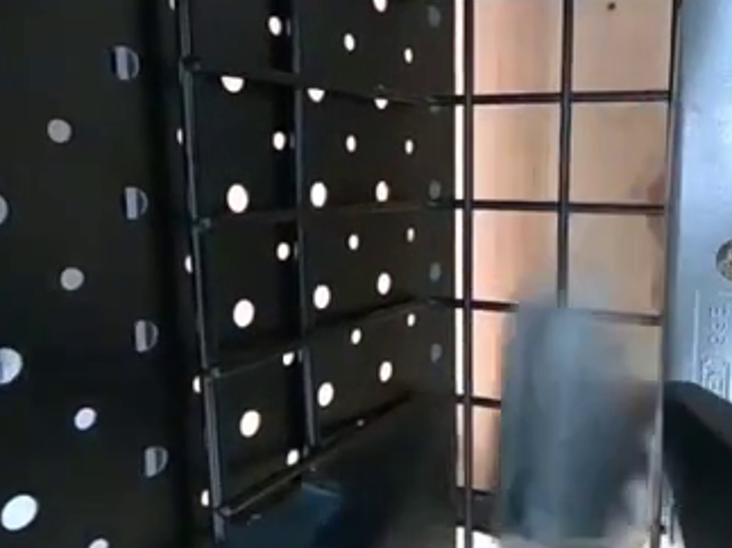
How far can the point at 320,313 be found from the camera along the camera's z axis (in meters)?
0.191

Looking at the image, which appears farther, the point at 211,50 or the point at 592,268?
the point at 592,268

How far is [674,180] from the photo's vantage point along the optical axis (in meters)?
0.163

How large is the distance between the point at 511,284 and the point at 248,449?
93mm

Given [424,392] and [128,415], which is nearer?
[128,415]

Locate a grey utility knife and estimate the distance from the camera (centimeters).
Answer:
[728,213], 15.4 centimeters

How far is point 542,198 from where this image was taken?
21.5cm

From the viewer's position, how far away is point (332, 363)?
19.5cm

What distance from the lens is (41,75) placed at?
0.135m

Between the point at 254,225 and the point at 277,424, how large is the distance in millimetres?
48

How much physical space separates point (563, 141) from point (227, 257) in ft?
0.318

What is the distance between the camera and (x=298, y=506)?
0.068 meters

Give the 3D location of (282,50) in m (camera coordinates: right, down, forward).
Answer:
(-0.018, -0.051, 0.175)

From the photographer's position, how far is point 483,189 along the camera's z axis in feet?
0.745

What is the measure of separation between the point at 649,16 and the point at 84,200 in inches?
5.82

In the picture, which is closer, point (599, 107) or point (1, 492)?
point (1, 492)

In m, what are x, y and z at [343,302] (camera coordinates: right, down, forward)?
(-0.005, 0.007, 0.198)

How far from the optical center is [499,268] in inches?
8.86
